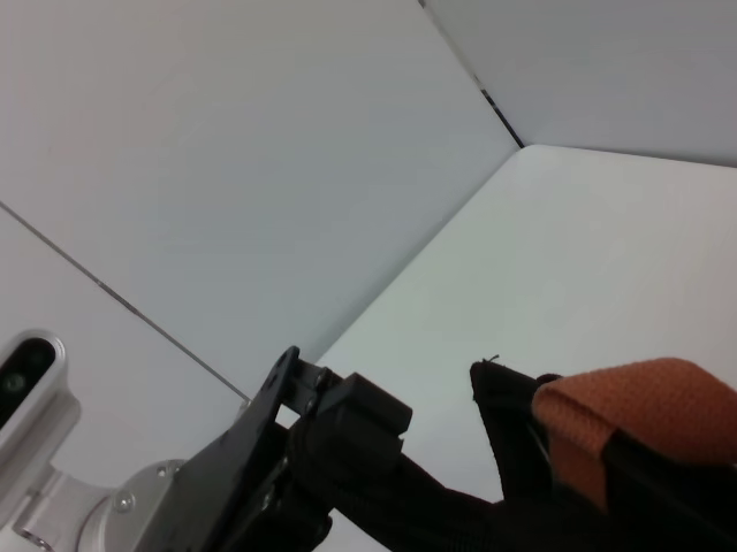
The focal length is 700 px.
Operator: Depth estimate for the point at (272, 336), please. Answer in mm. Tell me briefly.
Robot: The point at (272, 336) is at a depth of 703 millimetres.
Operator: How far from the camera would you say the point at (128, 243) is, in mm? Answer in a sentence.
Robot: The camera is separated from the point at (128, 243) by 618 millimetres.
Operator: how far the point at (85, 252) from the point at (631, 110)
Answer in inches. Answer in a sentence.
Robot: The actual distance between the point at (85, 252) and the point at (631, 110) is close to 18.4 inches.
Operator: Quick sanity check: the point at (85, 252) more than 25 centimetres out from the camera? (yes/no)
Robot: yes
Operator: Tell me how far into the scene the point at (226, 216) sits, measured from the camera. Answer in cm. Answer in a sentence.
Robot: Seen from the camera, the point at (226, 216) lies at a depth of 64.8 centimetres.
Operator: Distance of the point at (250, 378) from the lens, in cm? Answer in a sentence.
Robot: From the lens, the point at (250, 378) is about 70.5 centimetres away.
